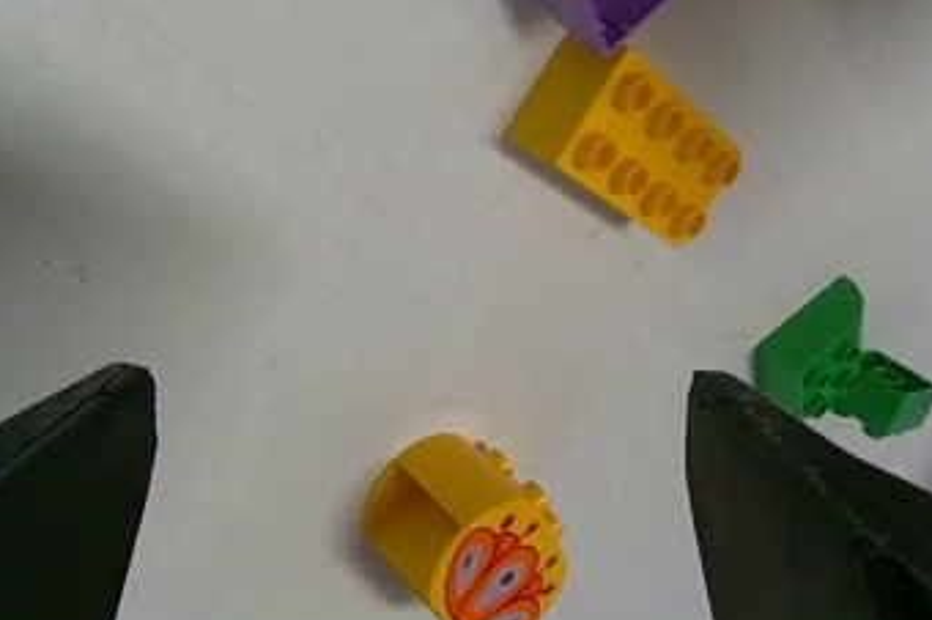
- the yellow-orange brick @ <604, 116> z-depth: 25 centimeters
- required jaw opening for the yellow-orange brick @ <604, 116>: 3 centimeters
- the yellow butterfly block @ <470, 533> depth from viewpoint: 27 centimeters
